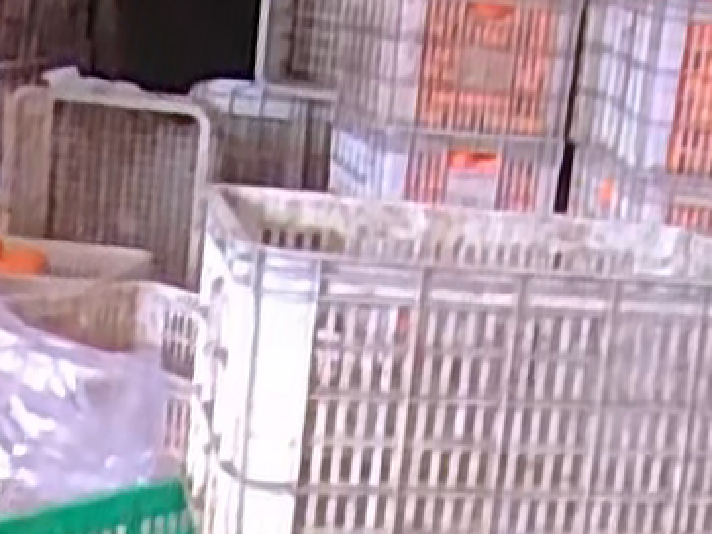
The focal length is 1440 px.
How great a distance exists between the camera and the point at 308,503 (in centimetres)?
112.4

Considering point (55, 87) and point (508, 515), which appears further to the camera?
point (55, 87)

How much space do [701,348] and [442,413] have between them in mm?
221

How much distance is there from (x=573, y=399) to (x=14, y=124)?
178.8cm

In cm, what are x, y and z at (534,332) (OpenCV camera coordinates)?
(14.1, 5.2, 112.9)

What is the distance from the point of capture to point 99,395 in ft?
4.85

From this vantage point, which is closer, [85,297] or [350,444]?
[350,444]

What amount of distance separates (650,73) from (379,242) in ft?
2.50

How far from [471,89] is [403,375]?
137.1cm

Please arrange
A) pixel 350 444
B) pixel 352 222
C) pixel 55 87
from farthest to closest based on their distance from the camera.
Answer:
pixel 55 87
pixel 352 222
pixel 350 444

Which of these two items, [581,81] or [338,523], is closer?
[338,523]

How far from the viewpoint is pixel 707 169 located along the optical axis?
2.03m

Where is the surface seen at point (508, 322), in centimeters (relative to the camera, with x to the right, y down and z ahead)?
(12.1, 4.4, 112.6)

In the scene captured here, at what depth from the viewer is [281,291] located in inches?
42.50

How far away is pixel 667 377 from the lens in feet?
3.81

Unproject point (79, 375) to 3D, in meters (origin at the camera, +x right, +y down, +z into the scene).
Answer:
(-0.275, 0.109, 1.456)

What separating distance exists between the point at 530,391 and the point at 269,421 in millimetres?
210

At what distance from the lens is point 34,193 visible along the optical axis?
2.83 metres

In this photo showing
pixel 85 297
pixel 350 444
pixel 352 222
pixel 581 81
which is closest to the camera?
pixel 350 444

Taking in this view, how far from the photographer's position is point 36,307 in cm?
204.3

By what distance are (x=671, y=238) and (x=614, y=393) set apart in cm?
34.4

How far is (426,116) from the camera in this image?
2431 mm

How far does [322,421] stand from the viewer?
1.12 m
